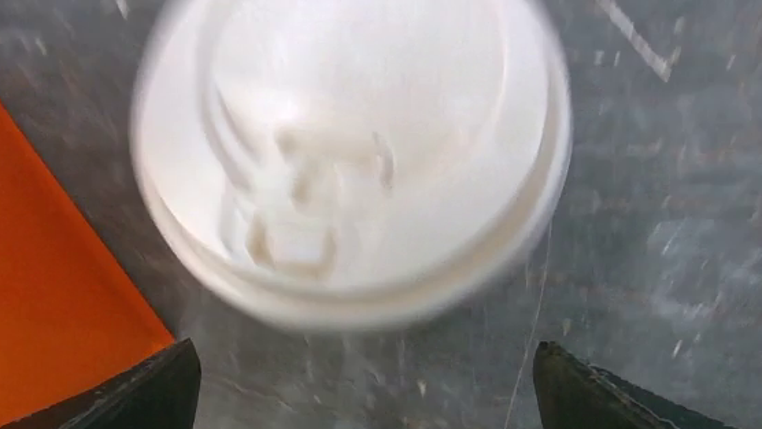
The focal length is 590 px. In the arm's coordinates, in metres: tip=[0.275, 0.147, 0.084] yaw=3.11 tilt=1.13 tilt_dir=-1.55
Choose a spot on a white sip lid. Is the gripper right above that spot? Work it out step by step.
White sip lid: at (351, 117)
Spot straight below the gripper: (364, 353)
Gap right in the image ≈ 0.003 m
Gap up in the image ≈ 0.040 m
Image right, in the arm's axes = (cos(yaw), sin(yaw)) = (cos(3.11), sin(3.11)) = (-1.000, 0.032)
Image up, in the arm's axes = (-sin(yaw), cos(yaw)) = (-0.032, -1.000)
Move = gap right · image right + gap up · image up = 0.003 · (-1.000, 0.032) + 0.040 · (-0.032, -1.000) = (-0.004, -0.040) m
Target = tip + move = (0.275, 0.147) + (-0.004, -0.040) = (0.271, 0.107) m
Distance to move = √((-0.004)² + (-0.040)²) = 0.040 m
Lined up (within 0.02 m)? 0.040 ≥ 0.02, so no
